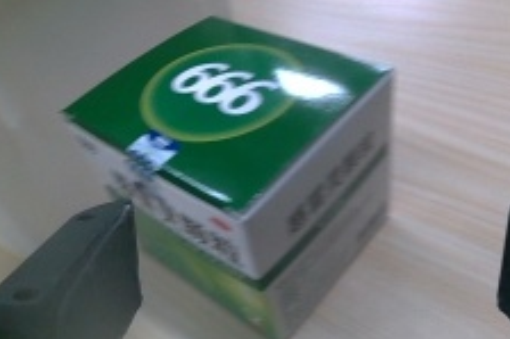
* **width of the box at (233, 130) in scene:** 110 mm.
